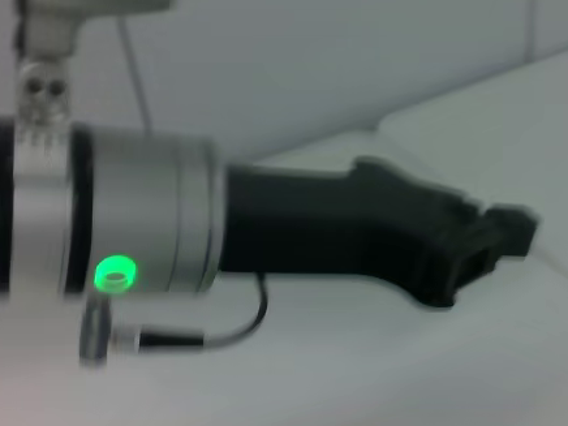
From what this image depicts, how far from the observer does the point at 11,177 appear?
286 millimetres

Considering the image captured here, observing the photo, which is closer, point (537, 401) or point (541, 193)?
point (537, 401)

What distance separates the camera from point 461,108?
756 millimetres

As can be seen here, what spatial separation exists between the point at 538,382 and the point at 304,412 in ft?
0.454

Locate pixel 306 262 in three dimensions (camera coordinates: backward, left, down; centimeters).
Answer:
(-33.5, -1.0, 2.1)

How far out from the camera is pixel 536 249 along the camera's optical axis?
1.821 feet

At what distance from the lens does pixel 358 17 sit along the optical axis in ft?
2.319

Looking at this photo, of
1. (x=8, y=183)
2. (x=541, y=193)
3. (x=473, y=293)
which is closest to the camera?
(x=8, y=183)

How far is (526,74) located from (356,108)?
186 mm

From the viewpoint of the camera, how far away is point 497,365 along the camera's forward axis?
47.0 cm

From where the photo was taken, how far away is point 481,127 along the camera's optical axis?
2.361ft

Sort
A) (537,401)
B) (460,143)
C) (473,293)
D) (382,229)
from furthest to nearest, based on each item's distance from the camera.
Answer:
1. (460,143)
2. (473,293)
3. (537,401)
4. (382,229)

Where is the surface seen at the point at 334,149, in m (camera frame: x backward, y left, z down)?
(-0.734, -0.047, -0.060)

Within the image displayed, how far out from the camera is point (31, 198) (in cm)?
28.7

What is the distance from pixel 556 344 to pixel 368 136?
1.057 ft

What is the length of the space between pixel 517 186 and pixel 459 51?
19.5 cm

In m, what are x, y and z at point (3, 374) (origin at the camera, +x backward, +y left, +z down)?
(-0.547, 0.186, 0.108)

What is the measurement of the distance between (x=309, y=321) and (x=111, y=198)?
0.869 feet

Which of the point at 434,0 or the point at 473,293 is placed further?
the point at 434,0

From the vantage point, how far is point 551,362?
46.3 centimetres

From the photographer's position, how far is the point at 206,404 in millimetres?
489

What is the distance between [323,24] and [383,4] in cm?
5.9
